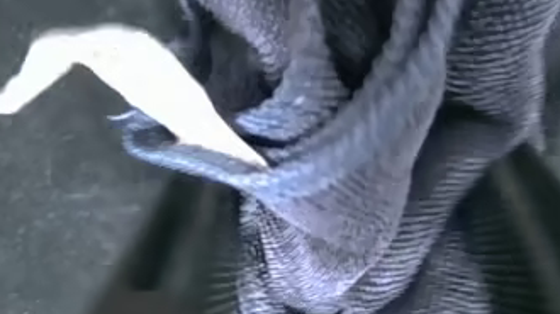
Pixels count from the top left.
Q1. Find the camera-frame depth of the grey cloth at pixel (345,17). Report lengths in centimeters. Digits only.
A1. 8.5

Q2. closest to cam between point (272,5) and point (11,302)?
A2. point (272,5)

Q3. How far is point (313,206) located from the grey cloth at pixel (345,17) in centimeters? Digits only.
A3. 3.0

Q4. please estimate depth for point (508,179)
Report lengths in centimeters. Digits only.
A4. 9.4

